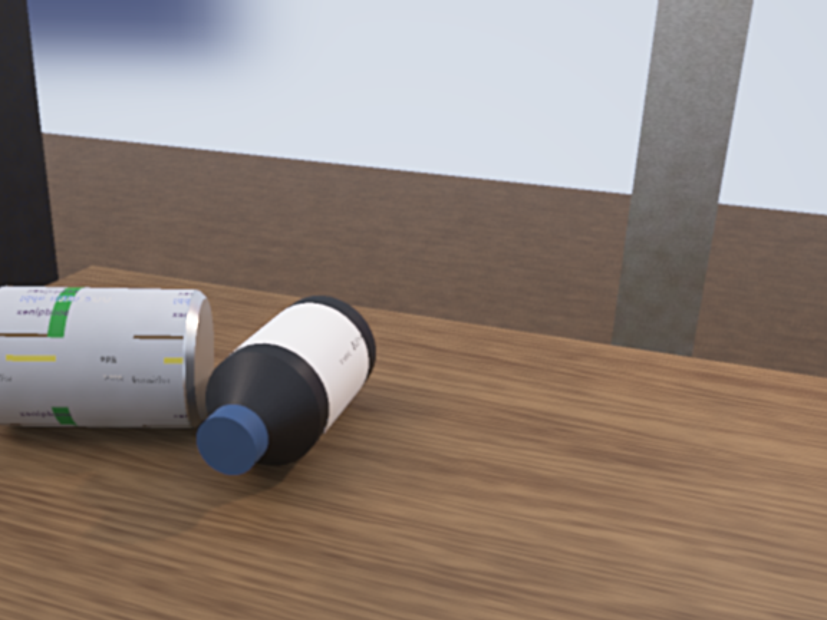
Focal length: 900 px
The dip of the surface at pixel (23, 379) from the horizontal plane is 85 deg.
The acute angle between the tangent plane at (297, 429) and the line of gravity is 3 deg.
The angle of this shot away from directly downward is 70 deg.
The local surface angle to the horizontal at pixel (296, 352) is 25 deg.
